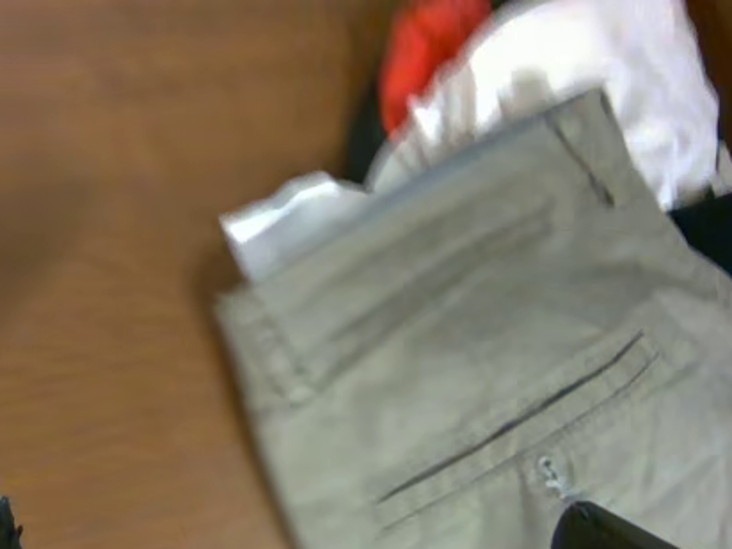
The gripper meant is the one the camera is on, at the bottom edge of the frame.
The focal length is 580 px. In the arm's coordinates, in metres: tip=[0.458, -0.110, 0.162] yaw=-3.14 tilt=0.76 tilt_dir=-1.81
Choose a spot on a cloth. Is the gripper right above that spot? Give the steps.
Cloth: at (505, 361)
Where the gripper would land: (198, 508)
Gap right in the picture: about 0.126 m
Gap up in the picture: about 0.063 m
Picture right, in the arm's axes = (cos(yaw), sin(yaw)) = (cos(-3.14), sin(-3.14)) = (-1.000, -0.002)
Picture up, in the arm's axes = (-sin(yaw), cos(yaw)) = (0.002, -1.000)
Move = gap right * picture right + gap up * picture up = 0.126 * (-1.000, -0.002) + 0.063 * (0.002, -1.000) = (-0.126, -0.063) m
Target = tip + move = (0.458, -0.110) + (-0.126, -0.063) = (0.332, -0.173) m
Distance to move = sqrt((-0.126)^2 + (-0.063)^2) = 0.141 m
Lined up (within 0.02 m)? 0.141 >= 0.02, so no
